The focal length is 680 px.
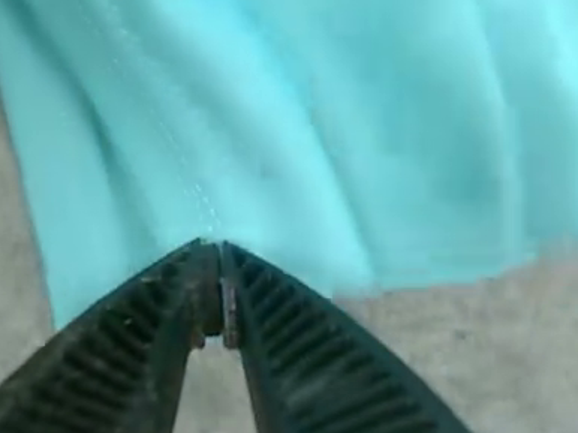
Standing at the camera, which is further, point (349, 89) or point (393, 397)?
point (349, 89)

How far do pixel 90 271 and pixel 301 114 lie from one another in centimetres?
5.4

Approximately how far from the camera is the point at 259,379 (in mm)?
100

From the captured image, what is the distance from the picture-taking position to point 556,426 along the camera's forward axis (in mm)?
184

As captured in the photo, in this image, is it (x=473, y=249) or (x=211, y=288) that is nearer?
(x=211, y=288)

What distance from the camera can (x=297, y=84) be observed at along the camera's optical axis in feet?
0.448

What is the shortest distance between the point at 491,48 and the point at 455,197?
0.032 meters

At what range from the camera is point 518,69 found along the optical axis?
0.464 ft

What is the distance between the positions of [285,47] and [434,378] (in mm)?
88

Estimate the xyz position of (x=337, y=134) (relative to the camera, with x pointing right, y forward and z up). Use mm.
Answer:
(10, 142, 17)

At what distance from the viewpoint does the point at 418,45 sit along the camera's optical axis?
137 millimetres

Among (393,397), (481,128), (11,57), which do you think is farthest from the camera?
(481,128)

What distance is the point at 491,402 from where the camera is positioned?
0.176 m

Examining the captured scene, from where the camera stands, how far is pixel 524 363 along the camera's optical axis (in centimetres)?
17.4

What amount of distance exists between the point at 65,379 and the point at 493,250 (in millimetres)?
100

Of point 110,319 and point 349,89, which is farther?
point 349,89

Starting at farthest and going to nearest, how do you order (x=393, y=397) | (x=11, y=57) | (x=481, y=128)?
(x=481, y=128), (x=11, y=57), (x=393, y=397)

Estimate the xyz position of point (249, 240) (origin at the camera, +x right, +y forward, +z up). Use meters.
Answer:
(-0.008, 0.142, -0.005)

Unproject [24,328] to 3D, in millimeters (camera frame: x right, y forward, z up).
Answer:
(-56, 144, -24)

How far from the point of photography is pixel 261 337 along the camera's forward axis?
0.349 feet

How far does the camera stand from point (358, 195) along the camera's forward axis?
0.146m

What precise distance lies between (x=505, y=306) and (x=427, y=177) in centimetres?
4.0
